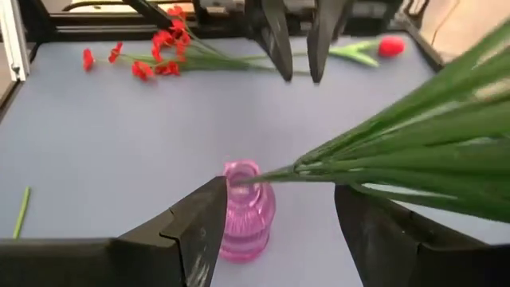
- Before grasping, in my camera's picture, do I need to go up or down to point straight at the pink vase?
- down
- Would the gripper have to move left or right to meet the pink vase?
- left
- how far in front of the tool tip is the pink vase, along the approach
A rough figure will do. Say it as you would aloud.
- eight centimetres
